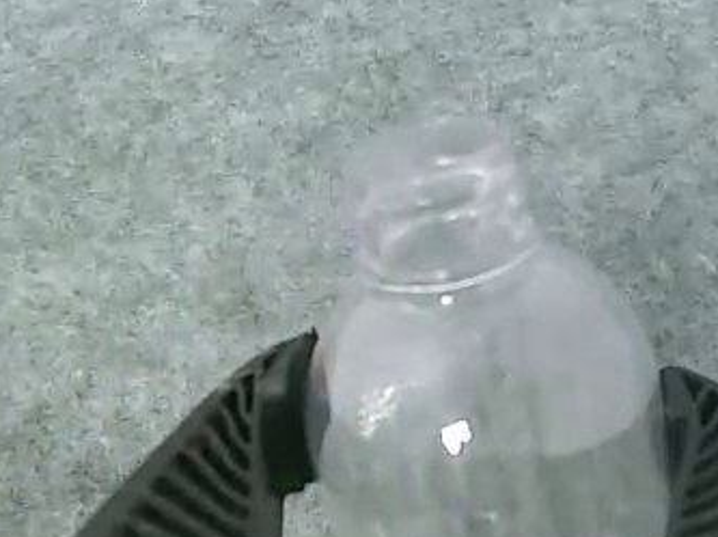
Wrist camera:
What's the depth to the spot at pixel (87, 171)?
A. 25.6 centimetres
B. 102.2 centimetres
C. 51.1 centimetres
A. 25.6 centimetres
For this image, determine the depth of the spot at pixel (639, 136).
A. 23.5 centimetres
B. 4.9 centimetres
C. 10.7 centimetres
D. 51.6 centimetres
A. 23.5 centimetres
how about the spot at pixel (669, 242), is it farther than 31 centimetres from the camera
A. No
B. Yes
A. No
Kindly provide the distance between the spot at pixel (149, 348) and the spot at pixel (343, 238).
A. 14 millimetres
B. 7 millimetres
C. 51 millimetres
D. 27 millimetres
C. 51 millimetres
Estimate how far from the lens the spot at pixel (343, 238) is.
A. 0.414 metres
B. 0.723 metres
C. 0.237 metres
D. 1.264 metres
C. 0.237 metres
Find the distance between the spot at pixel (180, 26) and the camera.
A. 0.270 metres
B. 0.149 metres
A. 0.270 metres
